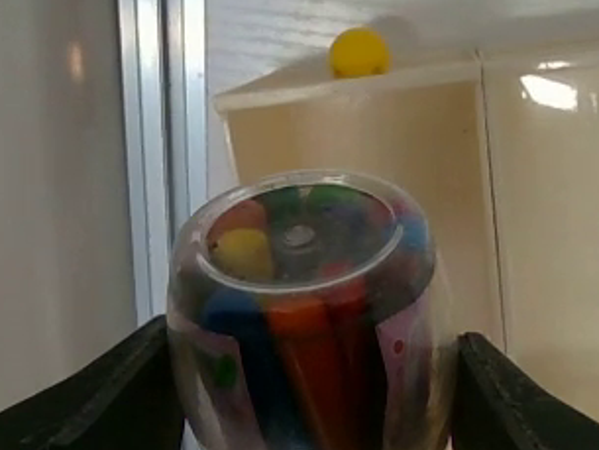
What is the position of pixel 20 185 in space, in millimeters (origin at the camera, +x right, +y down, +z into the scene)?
(-93, -13, 264)

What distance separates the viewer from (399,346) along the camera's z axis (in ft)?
0.370

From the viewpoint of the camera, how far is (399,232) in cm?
12.0

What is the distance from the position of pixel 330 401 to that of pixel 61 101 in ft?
0.680

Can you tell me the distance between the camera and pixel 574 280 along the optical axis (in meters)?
0.284

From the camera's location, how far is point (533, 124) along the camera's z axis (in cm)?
27.0

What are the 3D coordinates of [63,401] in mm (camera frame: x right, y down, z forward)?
(-31, 23, 102)

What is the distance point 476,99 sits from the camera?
0.889 feet

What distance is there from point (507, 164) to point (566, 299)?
2.28 inches

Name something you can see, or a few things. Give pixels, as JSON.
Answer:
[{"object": "clear case", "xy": [311, 425]}]

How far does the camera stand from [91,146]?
1.005 ft

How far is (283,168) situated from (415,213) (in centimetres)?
16.7

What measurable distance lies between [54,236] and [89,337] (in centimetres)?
5.0

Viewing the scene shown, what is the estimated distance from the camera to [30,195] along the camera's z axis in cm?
27.0

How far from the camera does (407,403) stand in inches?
4.64

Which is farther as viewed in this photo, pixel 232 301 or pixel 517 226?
pixel 517 226

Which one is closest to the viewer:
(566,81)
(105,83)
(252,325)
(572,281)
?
(252,325)

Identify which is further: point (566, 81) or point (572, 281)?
point (572, 281)
